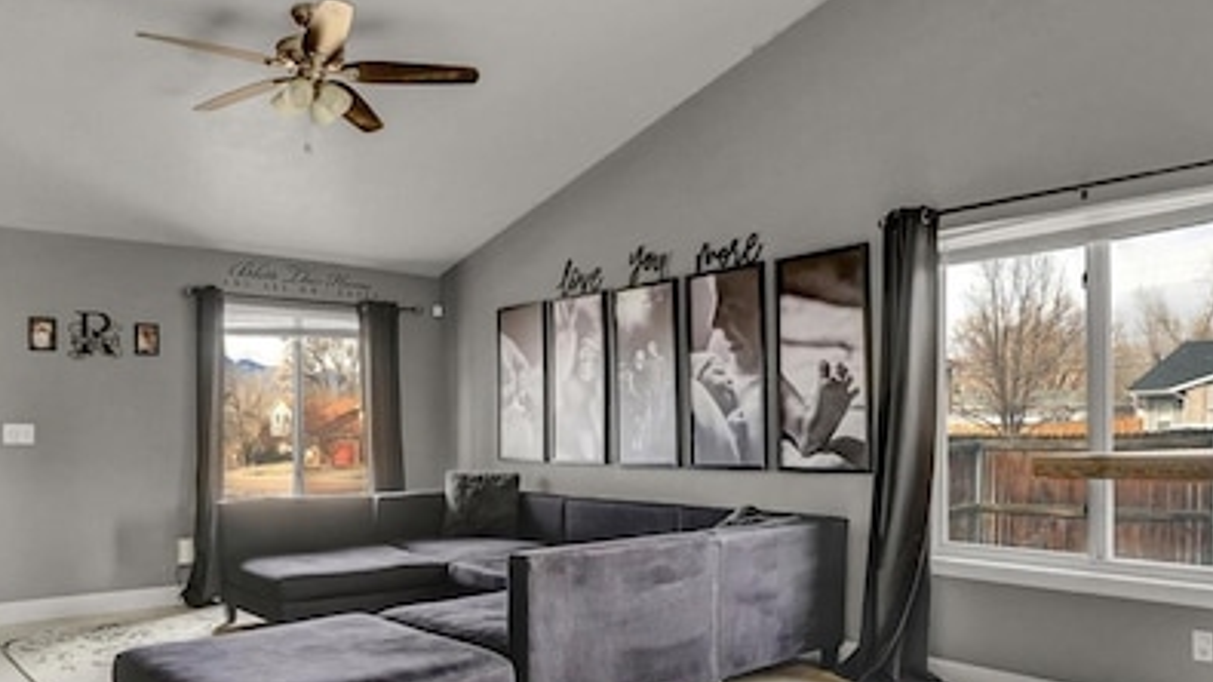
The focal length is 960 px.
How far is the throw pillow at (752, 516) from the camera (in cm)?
457.0
